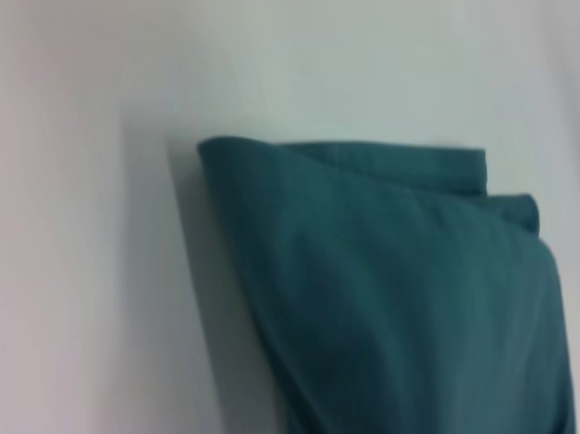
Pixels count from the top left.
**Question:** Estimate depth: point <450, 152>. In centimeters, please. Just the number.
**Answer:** 38.9

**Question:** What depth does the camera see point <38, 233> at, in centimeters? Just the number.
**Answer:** 18.8

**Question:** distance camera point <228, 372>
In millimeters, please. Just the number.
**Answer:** 226

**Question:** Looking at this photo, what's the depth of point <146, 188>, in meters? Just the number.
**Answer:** 0.220

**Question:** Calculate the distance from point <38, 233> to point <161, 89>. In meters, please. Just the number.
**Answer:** 0.082

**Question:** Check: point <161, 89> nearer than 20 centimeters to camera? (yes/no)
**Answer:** no

